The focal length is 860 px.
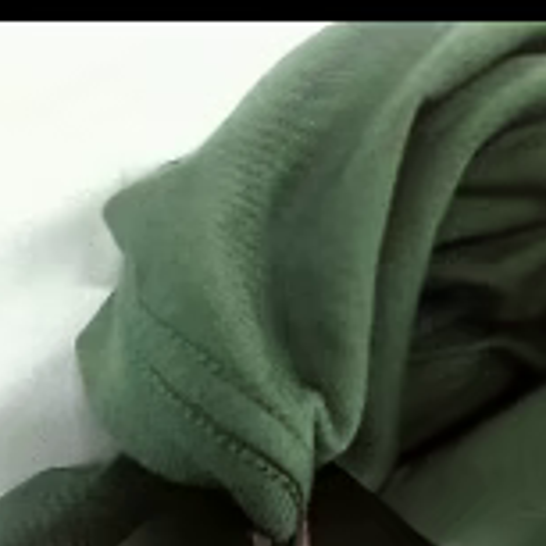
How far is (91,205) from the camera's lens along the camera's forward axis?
182mm

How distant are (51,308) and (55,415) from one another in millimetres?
25

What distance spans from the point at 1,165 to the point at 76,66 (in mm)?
25

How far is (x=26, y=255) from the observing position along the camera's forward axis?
0.570ft

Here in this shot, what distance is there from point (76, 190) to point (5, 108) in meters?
0.022

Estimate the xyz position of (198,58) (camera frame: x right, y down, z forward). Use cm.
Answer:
(-1.6, -4.7, 19.3)

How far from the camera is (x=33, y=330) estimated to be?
179mm

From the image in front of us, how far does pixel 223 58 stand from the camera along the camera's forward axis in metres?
0.198

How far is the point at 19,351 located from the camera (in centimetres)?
17.7

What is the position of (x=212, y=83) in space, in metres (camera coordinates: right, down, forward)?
(-0.014, -0.043, 0.197)

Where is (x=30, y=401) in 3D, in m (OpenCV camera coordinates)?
(-0.052, 0.027, 0.182)

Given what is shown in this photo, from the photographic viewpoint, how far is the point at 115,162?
0.603 ft

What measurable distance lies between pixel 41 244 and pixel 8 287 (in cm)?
1.1

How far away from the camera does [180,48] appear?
0.189 metres

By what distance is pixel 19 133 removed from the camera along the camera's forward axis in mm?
167

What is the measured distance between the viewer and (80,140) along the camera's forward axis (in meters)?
0.177
